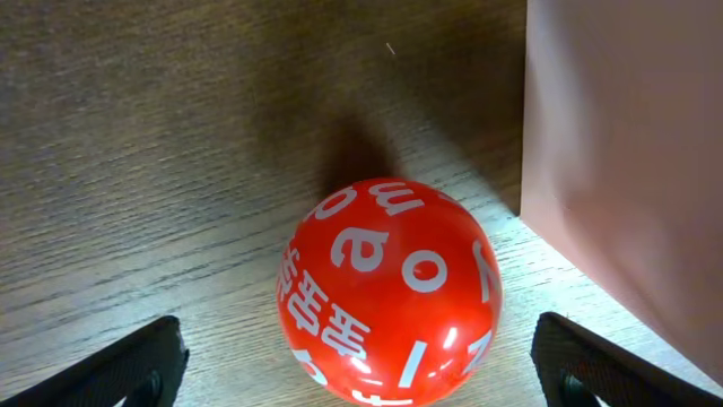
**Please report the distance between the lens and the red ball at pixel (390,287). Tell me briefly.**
Close to 7.9 centimetres.

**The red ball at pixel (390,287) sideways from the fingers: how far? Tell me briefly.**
Maybe 0.7 centimetres right.

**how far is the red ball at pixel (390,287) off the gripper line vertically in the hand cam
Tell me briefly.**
2.1 centimetres up.

